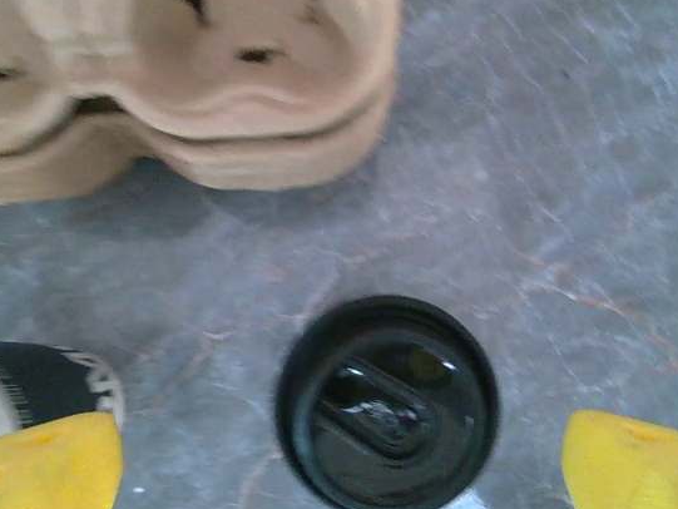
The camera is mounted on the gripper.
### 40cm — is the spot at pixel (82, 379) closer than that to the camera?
Yes

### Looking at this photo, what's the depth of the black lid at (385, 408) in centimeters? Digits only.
18.6

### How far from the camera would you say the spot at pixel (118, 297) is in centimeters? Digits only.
25.3

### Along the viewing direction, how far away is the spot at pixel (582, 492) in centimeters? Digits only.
8.6

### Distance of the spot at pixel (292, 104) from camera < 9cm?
No

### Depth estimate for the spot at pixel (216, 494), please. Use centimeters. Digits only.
24.0

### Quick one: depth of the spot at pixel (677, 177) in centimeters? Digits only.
25.2

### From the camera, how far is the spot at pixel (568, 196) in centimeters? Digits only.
25.3

